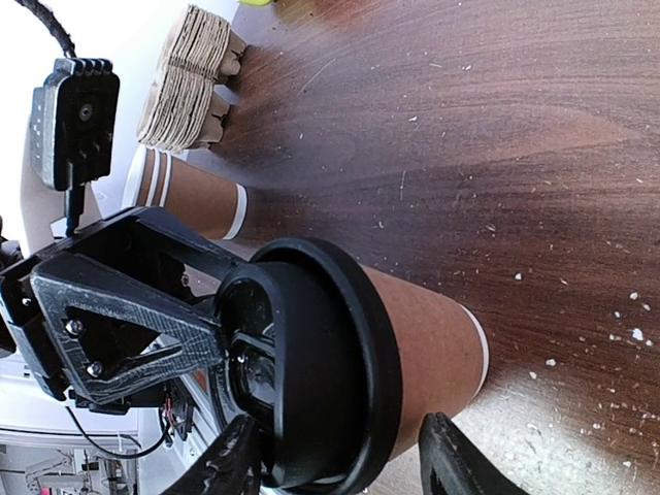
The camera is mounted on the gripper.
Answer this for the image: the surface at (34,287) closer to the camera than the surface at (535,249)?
yes
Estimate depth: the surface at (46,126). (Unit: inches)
3.9
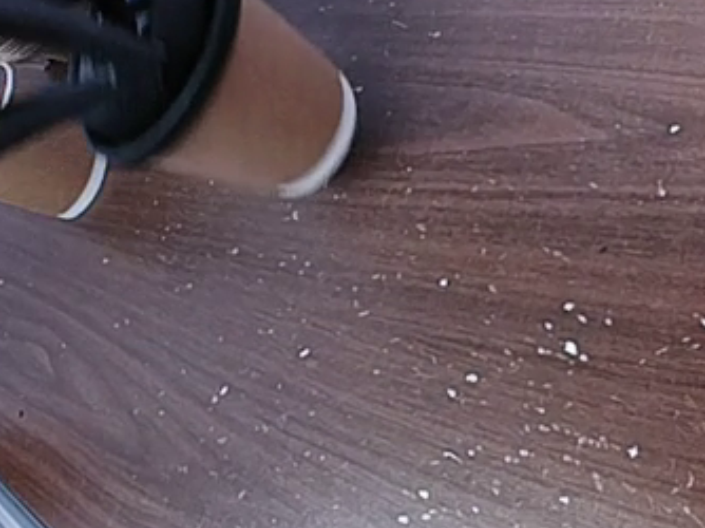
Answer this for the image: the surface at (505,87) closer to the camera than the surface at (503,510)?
no
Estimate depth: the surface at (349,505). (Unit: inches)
11.0
